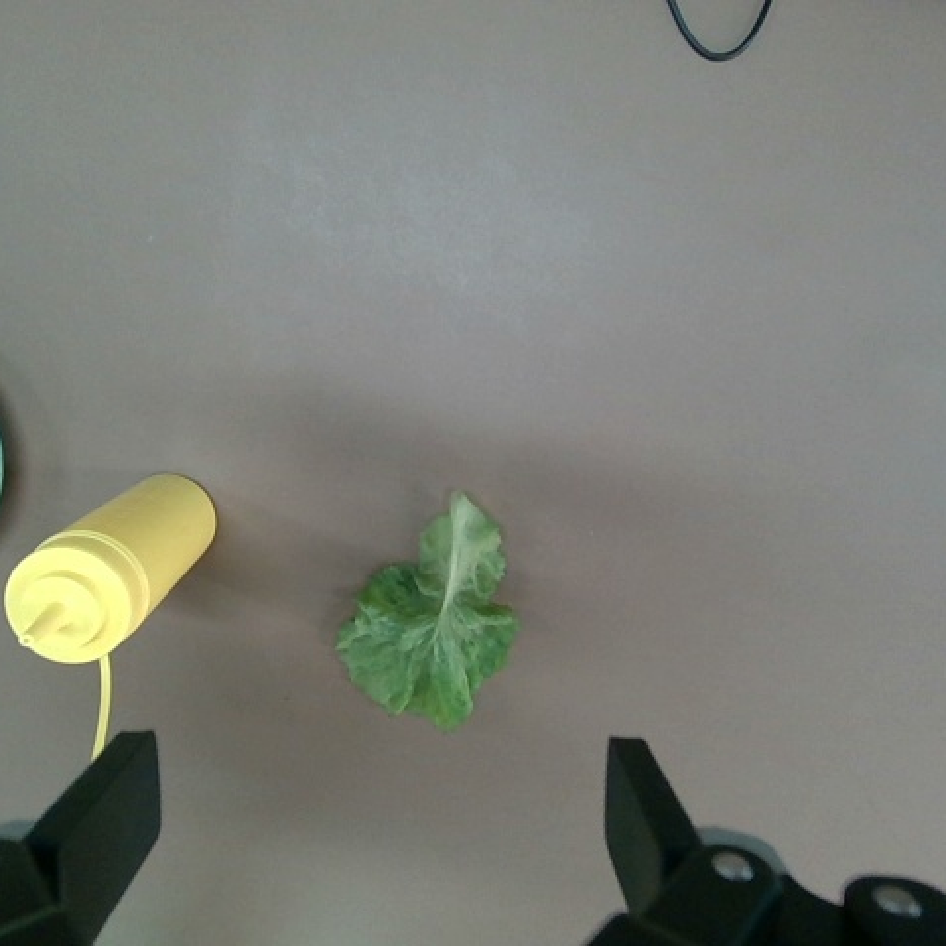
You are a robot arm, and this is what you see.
The green lettuce leaf at 424,639 sits 0.368 m from the gripper's fingertips.
The forward distance from the fingertips along the gripper's pointing direction to the yellow squeeze bottle at 91,582 is 0.204 m.
Relative to the gripper, the yellow squeeze bottle at 91,582 is on the left.
